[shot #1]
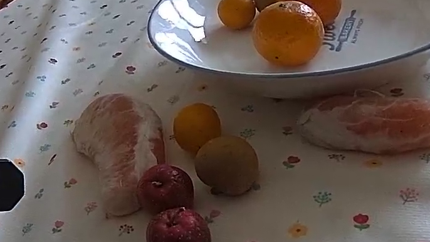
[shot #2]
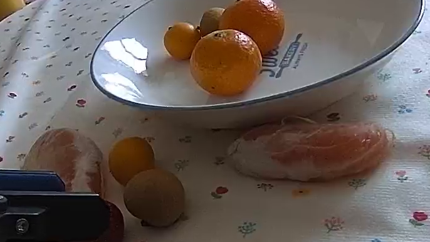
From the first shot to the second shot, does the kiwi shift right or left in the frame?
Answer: left
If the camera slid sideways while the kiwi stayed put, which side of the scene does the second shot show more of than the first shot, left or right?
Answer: right
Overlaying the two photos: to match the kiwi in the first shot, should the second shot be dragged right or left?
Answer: right
